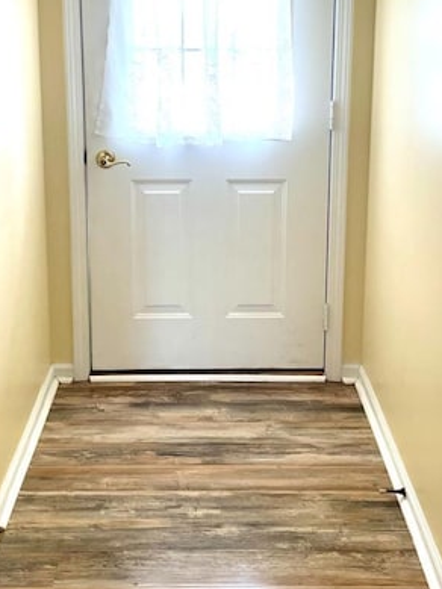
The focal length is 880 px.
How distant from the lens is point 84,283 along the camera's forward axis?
3.38 meters

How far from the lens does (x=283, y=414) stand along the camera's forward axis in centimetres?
331

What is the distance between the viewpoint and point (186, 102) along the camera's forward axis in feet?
10.3

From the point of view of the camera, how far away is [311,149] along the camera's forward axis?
3.27 m

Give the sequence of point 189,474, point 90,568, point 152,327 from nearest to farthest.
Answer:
1. point 90,568
2. point 189,474
3. point 152,327

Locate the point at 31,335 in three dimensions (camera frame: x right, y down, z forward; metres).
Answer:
(-0.66, 0.14, 3.08)

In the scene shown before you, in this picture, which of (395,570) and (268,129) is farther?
(268,129)

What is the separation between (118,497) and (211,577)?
1.56ft

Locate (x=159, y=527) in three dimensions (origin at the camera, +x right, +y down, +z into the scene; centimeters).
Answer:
(-18, 67, 263)

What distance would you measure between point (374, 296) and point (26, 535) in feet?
4.83

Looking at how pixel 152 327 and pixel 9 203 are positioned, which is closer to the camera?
pixel 9 203

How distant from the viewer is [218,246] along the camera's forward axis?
338cm

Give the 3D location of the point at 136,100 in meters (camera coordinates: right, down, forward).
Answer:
(-0.30, -0.70, 3.13)

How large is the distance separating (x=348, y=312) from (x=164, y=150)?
3.15 ft

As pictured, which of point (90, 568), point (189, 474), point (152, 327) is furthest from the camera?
point (152, 327)

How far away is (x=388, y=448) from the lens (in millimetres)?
3002

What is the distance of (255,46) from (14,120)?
0.92m

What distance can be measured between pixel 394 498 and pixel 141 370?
1177 millimetres

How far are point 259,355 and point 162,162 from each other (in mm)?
867

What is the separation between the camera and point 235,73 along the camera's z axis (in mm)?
3115

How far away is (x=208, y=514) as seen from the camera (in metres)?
2.70

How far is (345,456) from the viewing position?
9.95 ft
